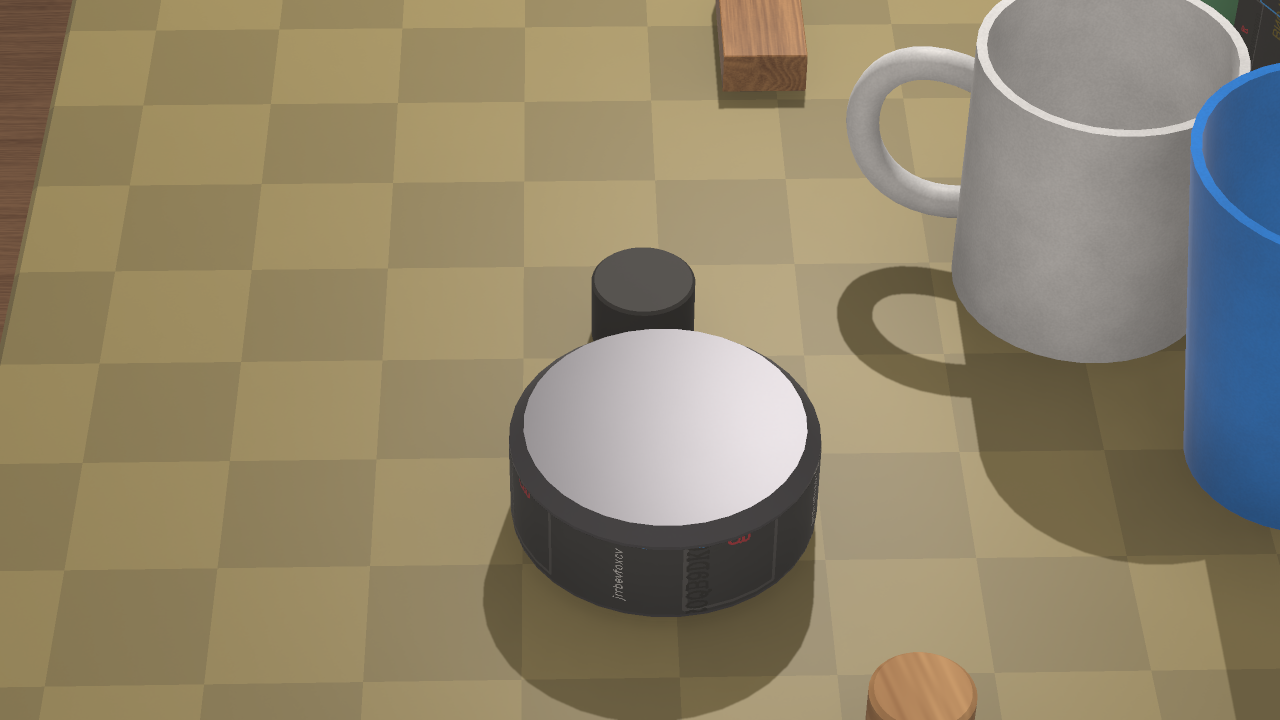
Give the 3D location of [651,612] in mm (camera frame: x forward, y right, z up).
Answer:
(745, 3, -67)

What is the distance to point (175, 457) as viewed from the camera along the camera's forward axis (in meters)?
0.795

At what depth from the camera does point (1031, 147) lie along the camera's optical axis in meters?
0.784

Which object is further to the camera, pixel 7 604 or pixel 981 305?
pixel 981 305

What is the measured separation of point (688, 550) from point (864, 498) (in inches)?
3.00

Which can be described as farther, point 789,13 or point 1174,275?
point 789,13

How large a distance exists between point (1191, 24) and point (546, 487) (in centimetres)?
24.3

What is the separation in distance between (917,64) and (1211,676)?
0.654ft

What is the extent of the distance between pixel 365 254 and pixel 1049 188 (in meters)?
0.214

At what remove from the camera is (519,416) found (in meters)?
0.760

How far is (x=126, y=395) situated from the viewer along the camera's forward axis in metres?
0.813

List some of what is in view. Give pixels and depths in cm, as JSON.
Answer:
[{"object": "mug", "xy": [1060, 189], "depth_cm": 78.7}, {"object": "can", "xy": [664, 472], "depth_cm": 74.3}]

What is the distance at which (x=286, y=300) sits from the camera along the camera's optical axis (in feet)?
2.772

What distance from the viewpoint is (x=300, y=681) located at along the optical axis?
2.407 ft

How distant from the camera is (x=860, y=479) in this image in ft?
2.595

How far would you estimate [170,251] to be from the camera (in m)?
0.861

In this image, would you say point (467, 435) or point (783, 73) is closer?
point (467, 435)

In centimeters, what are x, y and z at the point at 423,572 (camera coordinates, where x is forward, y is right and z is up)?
(76.3, -5.9, -5.8)
